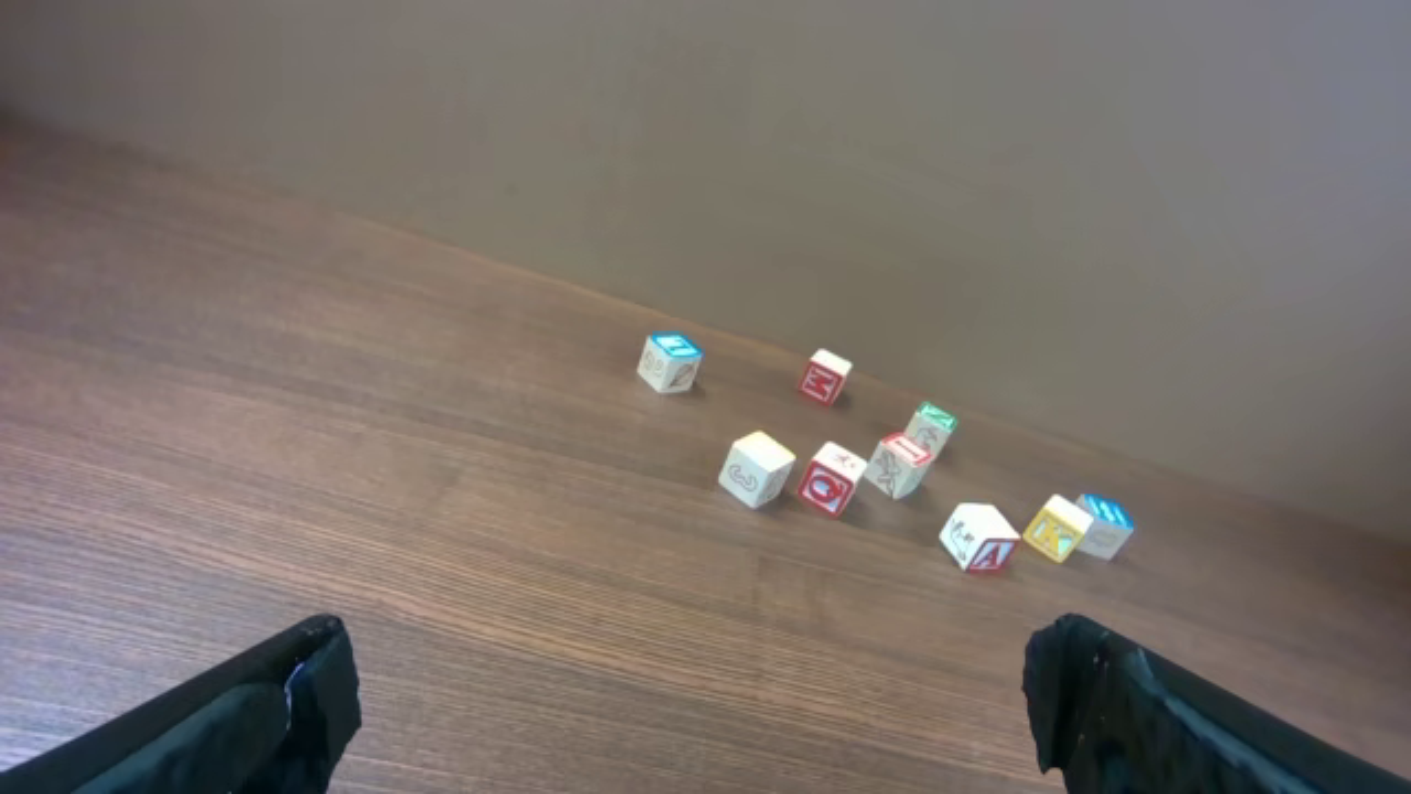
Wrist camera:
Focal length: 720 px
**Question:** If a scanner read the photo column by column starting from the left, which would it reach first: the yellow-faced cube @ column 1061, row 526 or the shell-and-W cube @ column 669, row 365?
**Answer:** The shell-and-W cube

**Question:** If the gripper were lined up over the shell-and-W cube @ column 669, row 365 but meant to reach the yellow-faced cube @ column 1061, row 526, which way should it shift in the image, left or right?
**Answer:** Right

